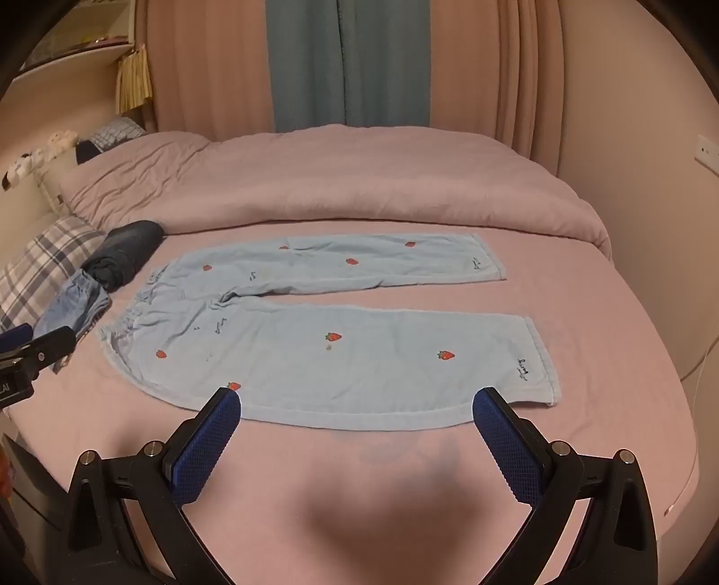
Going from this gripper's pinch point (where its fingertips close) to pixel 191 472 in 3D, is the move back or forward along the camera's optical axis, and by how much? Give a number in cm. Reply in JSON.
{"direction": "back", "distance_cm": 6.8}

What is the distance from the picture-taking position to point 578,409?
0.25m

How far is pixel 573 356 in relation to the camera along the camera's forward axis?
0.31 m

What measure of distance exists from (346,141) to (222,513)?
1.10 m

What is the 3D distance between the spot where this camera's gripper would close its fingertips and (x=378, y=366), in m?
0.20

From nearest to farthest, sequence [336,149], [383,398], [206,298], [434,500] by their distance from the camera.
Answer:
[434,500], [383,398], [206,298], [336,149]

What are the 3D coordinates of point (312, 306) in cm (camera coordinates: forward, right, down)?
(40.7, -6.8, -0.3)

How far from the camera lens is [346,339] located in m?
0.36

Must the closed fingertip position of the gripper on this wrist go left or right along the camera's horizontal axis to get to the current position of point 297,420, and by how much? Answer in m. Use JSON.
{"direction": "left", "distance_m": 0.068}

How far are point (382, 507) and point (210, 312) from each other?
0.38 meters

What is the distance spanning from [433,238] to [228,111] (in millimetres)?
1331

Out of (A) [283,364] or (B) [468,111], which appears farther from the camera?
(B) [468,111]

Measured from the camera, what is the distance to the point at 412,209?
56.5cm

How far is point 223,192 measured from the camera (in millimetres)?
619

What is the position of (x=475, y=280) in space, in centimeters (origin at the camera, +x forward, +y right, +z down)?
(43.2, 19.5, -4.5)

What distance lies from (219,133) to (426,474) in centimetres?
164.9

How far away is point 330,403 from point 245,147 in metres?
1.15

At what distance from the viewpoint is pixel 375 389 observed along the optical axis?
1.006 feet

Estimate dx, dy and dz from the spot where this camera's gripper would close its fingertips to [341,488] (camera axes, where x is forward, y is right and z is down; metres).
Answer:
(0.099, -0.017, 0.138)

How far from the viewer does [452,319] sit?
374 mm

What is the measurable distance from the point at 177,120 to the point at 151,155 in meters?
0.52

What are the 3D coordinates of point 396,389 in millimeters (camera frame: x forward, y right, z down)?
(305, 43, 92)

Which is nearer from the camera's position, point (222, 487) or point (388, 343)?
point (222, 487)

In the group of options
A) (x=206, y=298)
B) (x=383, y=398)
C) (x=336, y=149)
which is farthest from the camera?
(x=336, y=149)

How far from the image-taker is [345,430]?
27.4 cm

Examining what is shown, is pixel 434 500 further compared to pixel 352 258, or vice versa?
pixel 352 258

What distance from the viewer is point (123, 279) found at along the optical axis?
1.603 ft
